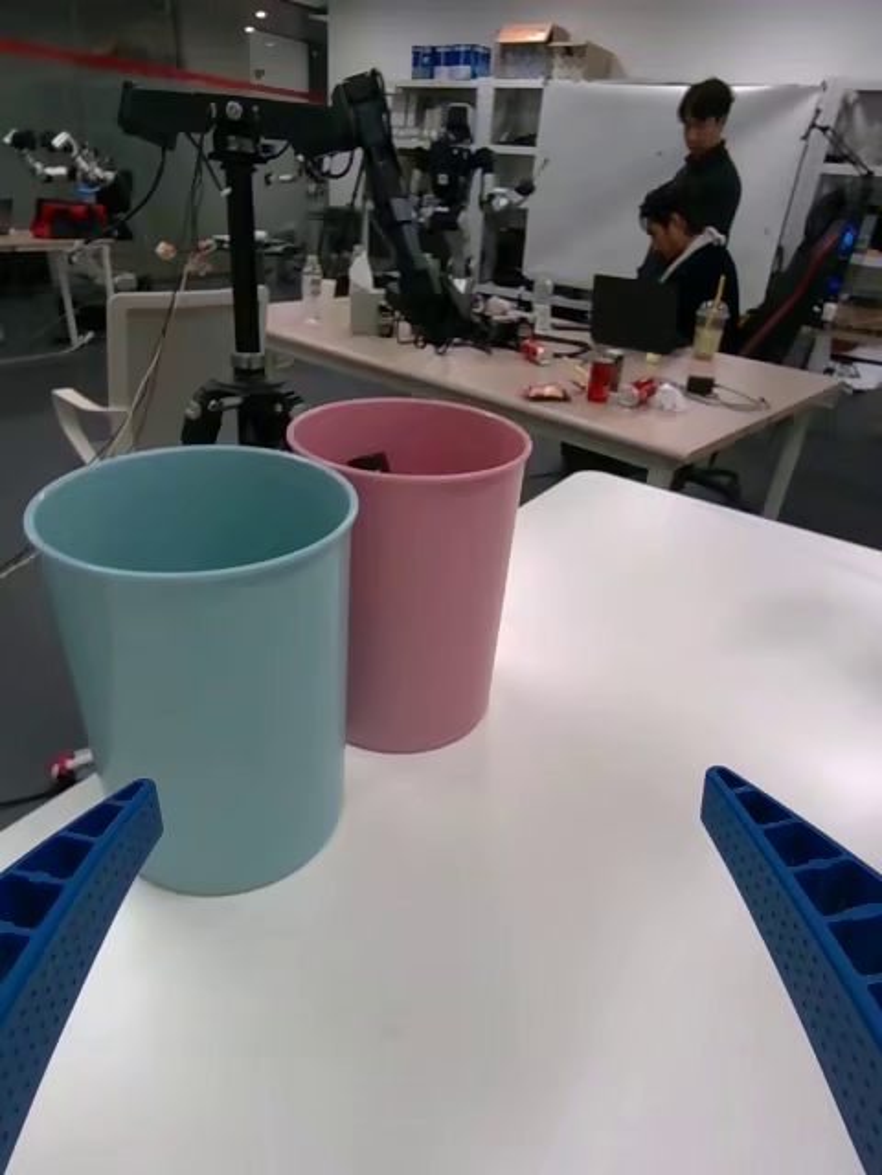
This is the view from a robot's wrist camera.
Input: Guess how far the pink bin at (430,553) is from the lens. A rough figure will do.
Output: 45 cm.
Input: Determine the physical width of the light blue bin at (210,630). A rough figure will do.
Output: 14 cm.
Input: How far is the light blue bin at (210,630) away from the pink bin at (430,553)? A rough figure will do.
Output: 16 cm.
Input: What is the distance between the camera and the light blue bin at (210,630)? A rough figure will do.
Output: 32 cm.
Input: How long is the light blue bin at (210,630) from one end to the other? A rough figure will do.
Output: 26 cm.
